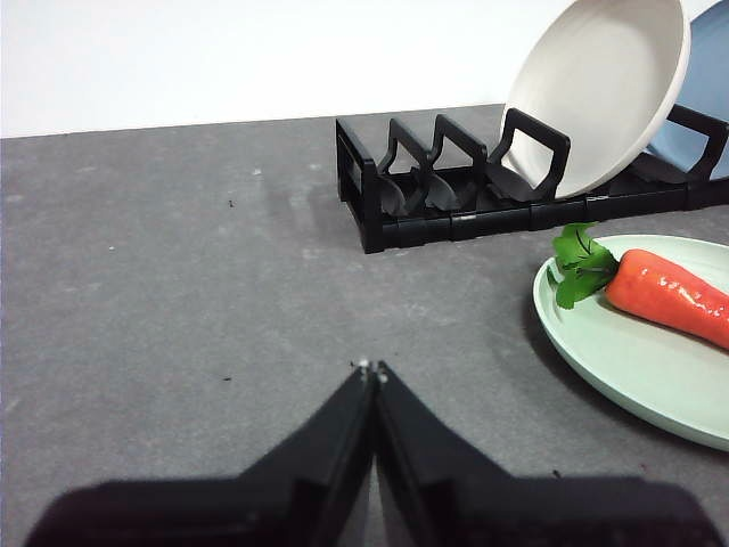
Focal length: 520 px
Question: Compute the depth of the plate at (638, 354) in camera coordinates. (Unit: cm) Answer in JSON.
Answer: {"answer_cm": 31.2}

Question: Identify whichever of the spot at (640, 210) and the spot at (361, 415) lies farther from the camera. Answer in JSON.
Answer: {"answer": "spot at (640, 210)"}

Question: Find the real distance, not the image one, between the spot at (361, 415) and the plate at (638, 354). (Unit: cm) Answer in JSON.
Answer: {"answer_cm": 26.4}

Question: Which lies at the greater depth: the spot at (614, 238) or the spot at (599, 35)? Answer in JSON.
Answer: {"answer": "spot at (599, 35)"}

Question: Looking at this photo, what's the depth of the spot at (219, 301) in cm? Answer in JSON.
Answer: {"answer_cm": 36.4}

